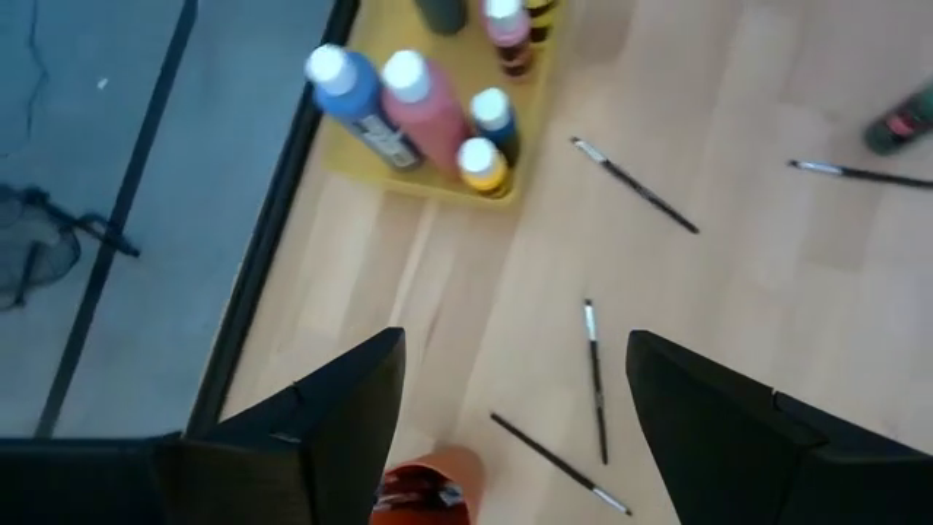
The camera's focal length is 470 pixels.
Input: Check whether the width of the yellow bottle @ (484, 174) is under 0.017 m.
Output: No
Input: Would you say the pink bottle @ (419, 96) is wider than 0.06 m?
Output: No
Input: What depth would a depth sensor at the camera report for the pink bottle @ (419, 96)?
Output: 0.322 m
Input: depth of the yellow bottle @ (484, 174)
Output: 0.365 m
